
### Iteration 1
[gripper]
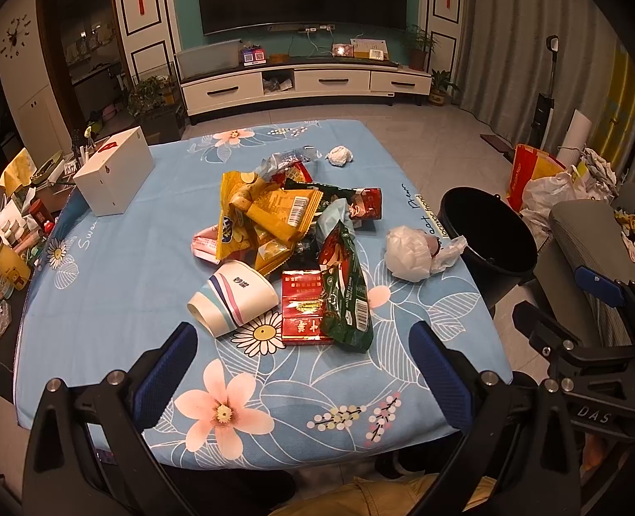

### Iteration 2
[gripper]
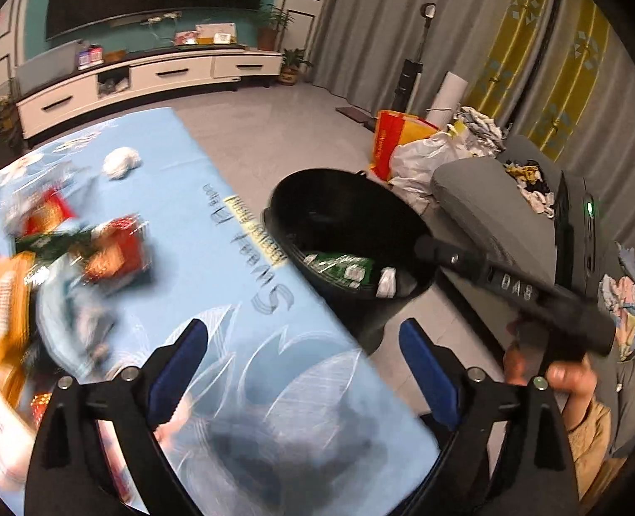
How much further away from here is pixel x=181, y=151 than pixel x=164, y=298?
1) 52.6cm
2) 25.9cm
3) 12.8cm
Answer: 3) 12.8cm
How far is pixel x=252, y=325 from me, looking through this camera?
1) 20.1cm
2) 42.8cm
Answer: 1) 20.1cm
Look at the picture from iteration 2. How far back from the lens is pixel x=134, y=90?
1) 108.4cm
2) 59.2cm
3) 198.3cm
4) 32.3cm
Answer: 1) 108.4cm
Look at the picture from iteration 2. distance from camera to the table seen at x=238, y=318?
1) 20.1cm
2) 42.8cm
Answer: 1) 20.1cm
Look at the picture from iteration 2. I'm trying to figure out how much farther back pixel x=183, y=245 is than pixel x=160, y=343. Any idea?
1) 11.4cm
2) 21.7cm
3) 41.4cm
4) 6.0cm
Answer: 4) 6.0cm
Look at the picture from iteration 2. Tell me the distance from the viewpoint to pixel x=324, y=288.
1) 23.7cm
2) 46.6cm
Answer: 1) 23.7cm
